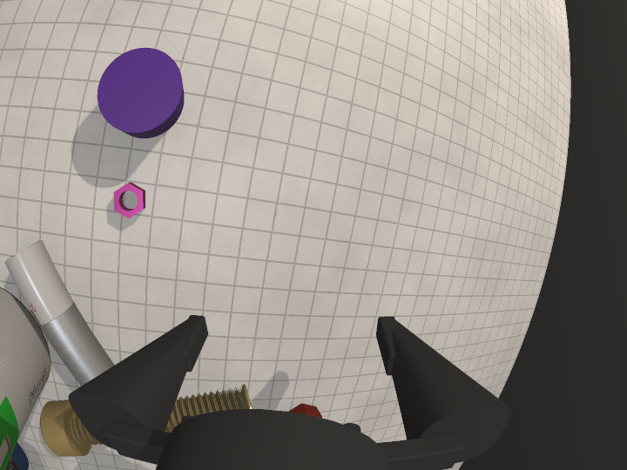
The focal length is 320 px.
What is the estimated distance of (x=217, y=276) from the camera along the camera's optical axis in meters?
0.141

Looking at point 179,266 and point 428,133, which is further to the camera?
point 428,133

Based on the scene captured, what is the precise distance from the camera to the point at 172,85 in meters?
0.099

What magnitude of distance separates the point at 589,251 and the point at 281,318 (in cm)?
44.7

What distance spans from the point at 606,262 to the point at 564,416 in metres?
0.232

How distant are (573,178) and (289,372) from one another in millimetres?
483

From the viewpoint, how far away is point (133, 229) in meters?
0.124

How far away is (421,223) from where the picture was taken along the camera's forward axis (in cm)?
17.7

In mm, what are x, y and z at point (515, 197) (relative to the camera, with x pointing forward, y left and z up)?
(207, -153, 29)

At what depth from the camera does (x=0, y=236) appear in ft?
0.322

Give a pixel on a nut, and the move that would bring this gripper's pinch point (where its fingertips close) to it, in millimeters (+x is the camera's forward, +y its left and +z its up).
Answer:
(120,204), offset (-9, 70, 50)

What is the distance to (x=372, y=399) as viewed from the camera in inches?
7.64

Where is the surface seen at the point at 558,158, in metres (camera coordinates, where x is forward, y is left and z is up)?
(0.226, -0.223, 0.069)

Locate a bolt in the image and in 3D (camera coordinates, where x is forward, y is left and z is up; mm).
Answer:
[76, 438], at (104, 117, -100)

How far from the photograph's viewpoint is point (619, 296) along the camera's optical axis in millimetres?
281

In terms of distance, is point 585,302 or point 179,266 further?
point 585,302

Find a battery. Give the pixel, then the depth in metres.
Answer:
[57,313], 0.100 metres

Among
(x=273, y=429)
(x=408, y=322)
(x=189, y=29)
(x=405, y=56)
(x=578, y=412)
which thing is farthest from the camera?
(x=578, y=412)

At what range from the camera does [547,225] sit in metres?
0.234

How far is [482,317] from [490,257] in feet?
0.162

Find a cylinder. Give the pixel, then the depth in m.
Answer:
[141,93], 0.095 m
